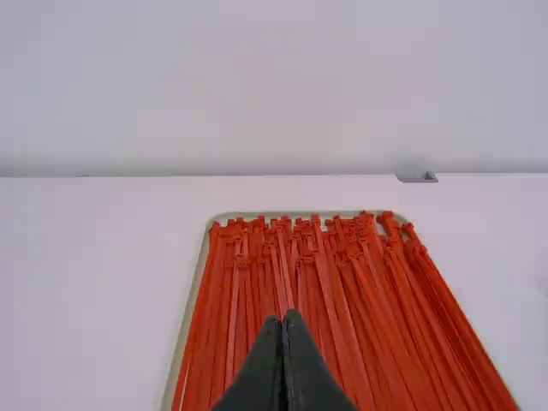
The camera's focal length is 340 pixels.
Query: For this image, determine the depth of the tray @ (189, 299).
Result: approximately 0.333 metres
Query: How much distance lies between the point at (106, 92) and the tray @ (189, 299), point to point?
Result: approximately 0.362 metres
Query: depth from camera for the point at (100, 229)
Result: approximately 0.430 metres
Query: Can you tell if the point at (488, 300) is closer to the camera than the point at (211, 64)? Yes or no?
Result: yes
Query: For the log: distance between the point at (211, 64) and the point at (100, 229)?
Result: approximately 0.282 metres
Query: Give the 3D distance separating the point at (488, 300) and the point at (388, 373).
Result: approximately 0.156 metres
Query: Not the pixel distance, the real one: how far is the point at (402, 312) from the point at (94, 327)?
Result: approximately 0.287 metres
